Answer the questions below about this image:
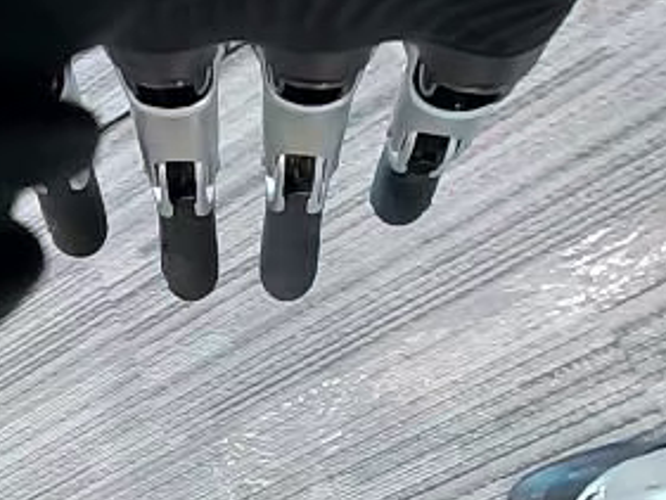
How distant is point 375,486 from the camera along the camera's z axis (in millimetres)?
541

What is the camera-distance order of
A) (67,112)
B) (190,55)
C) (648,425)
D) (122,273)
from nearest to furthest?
(67,112), (190,55), (648,425), (122,273)

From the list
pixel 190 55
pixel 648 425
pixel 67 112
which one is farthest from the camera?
pixel 648 425

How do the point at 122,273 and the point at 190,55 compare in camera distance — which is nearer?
the point at 190,55

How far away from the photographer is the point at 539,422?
0.527 metres

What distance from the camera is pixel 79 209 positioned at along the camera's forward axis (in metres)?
0.177

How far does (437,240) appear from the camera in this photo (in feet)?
1.876

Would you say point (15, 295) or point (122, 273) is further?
point (122, 273)

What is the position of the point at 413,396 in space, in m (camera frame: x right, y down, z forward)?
(0.060, 0.113, 0.549)

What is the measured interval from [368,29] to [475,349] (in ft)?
1.599

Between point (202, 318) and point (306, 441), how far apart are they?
13.9 cm

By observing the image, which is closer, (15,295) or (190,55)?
(15,295)

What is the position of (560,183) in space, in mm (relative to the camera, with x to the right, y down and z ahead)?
(167, -48, 559)

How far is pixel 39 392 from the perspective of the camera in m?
0.644

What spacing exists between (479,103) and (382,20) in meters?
0.056

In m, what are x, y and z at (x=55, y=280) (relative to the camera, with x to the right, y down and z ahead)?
(-0.268, 0.030, 0.659)

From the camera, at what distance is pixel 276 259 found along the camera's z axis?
0.600 feet

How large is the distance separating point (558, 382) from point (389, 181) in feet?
1.326

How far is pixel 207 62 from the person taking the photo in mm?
108

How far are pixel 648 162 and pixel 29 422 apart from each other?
0.568 meters

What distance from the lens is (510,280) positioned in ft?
1.816

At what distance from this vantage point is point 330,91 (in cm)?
12.0

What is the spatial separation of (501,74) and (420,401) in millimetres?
460
